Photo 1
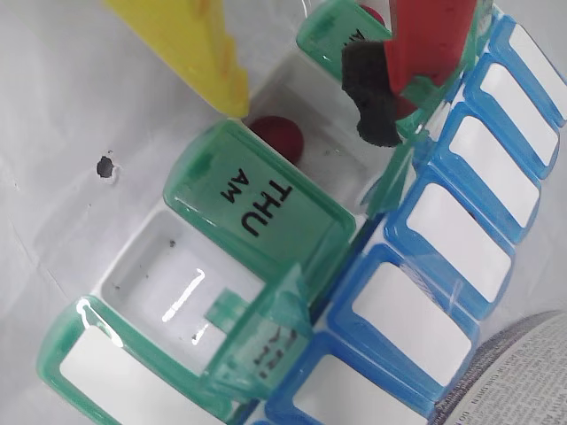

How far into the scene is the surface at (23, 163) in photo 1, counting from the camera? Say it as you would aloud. One hundred sixty millimetres.
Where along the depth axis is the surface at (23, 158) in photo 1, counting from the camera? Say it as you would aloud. One hundred sixty millimetres.
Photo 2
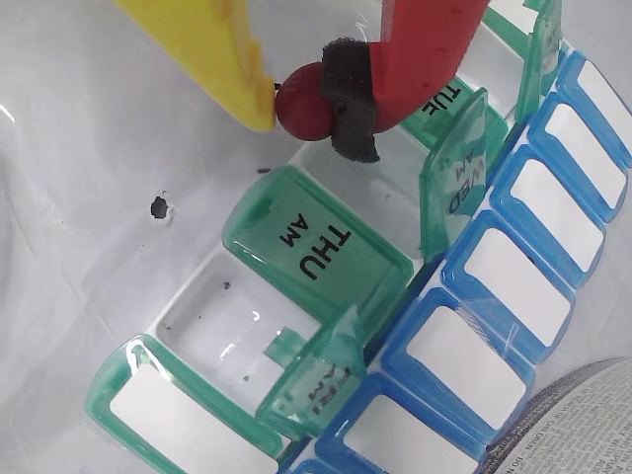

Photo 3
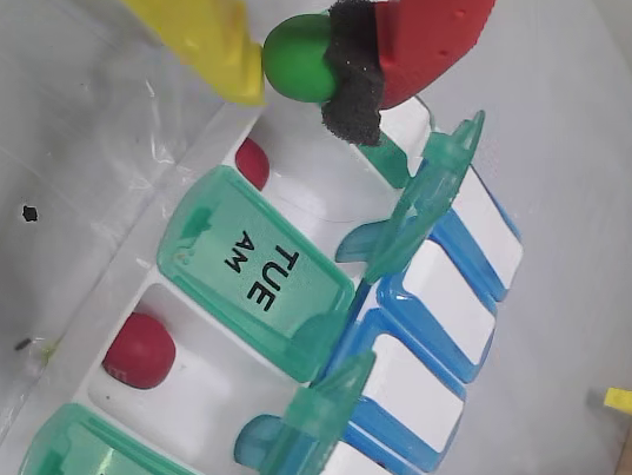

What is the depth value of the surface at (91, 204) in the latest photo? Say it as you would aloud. One hundred twenty-nine millimetres.
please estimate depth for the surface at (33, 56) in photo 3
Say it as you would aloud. One hundred twenty millimetres.
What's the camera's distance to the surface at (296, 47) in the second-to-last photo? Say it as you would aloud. One hundred ninety-nine millimetres.
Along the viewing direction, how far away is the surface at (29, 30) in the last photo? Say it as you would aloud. One hundred eighteen millimetres.
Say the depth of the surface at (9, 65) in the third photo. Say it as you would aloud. One hundred sixteen millimetres.
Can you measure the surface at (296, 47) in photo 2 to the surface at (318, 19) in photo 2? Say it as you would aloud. Twenty-six millimetres.
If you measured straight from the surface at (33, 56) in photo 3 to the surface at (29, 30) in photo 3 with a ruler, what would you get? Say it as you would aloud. Eleven millimetres.
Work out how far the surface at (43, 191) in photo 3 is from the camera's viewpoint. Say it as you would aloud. One hundred twenty-two millimetres.
